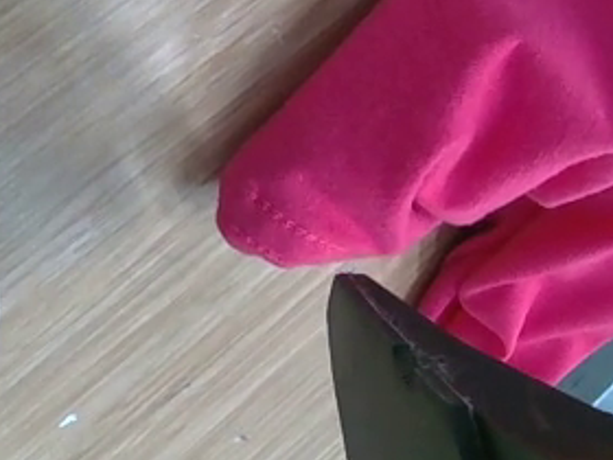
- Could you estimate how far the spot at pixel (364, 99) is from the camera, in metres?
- approx. 0.159 m
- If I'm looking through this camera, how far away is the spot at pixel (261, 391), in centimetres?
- approx. 24.8 cm
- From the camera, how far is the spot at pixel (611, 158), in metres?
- approx. 0.174 m
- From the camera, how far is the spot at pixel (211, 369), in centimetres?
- approx. 22.0 cm
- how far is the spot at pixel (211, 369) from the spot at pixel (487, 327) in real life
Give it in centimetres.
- approx. 9.1 cm
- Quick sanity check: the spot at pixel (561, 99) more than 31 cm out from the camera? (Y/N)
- N
